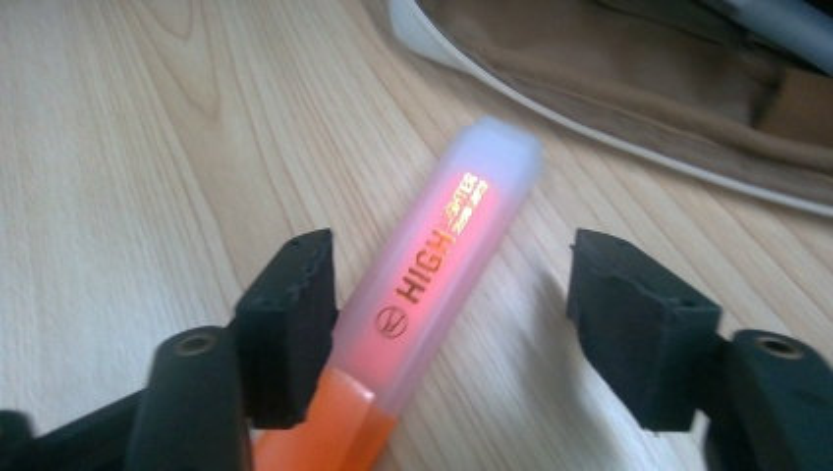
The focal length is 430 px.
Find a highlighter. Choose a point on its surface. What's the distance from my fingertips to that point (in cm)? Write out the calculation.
Where the fingertips would meet: at (449, 259), depth ≈ 11.2 cm
Highlighter: at (433, 265), depth ≈ 10.0 cm
Forward = object depth - fingertip depth = 10.0 - 11.2 = -1.2 cm
Right of the fingertips ≈ -0.5 cm
Down from the fingertips ≈ 0.1 cm
Straight-line distance = √(forward² + right² + down²) = √((-1.2)² + (-0.5)² + 0.1²) = 1.3 cm
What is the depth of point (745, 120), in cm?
12.4
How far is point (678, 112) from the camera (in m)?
0.123
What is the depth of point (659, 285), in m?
0.068
